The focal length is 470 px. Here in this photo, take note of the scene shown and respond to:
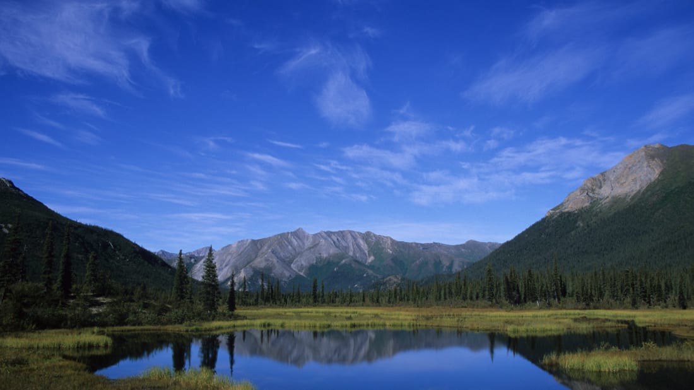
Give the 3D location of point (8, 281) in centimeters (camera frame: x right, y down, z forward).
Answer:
(-5191, 1330, 7144)

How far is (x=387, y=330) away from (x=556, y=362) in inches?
1493

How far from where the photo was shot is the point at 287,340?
68812 millimetres

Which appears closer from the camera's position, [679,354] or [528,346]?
[679,354]

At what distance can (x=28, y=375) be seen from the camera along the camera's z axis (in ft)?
98.2

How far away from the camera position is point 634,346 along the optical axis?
5234 cm

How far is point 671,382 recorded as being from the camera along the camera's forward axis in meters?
35.0

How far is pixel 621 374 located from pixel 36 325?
68486 millimetres

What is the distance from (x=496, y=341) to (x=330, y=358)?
24.6 meters

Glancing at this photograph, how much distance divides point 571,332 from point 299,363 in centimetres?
4358

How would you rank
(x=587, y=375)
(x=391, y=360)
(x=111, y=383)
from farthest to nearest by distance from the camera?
1. (x=391, y=360)
2. (x=587, y=375)
3. (x=111, y=383)

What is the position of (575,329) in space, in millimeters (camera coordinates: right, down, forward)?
(35903, 21047, 73125)

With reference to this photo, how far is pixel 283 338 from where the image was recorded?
71.1 metres

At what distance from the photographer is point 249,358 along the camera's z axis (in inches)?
2068

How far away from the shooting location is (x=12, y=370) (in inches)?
1203

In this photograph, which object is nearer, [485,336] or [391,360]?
[391,360]

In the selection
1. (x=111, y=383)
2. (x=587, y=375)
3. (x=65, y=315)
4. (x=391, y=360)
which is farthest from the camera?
(x=65, y=315)

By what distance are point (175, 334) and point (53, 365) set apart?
37.3 metres

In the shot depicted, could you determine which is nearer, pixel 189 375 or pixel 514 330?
pixel 189 375

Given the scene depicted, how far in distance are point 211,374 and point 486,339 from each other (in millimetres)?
42973

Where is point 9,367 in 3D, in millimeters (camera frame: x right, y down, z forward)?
(-22363, 11443, 30891)

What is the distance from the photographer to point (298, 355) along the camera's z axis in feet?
182

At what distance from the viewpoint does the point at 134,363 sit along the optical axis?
4409cm
